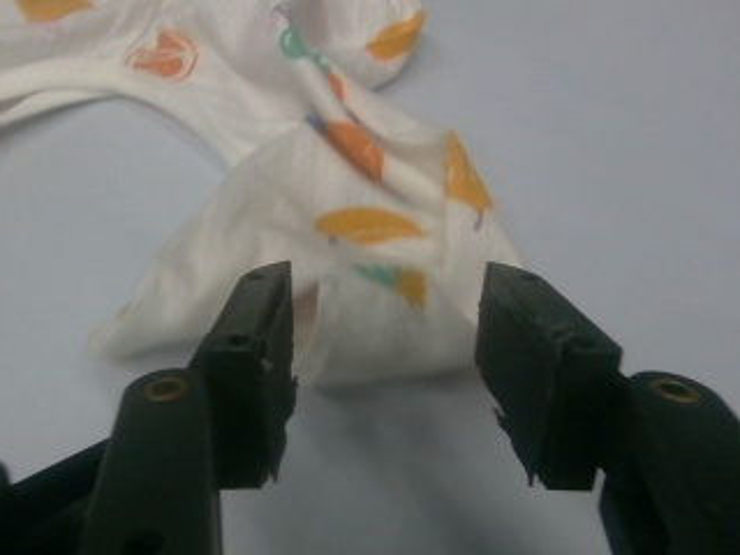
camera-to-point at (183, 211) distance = 16.7 centimeters
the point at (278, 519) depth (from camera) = 12.5 centimeters
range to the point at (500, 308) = 9.0 centimeters
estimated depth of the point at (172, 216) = 16.5 centimeters
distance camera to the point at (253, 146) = 17.6 centimeters
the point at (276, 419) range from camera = 8.0 centimeters
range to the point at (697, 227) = 18.3 centimeters
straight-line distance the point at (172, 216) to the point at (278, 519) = 10.1 centimeters
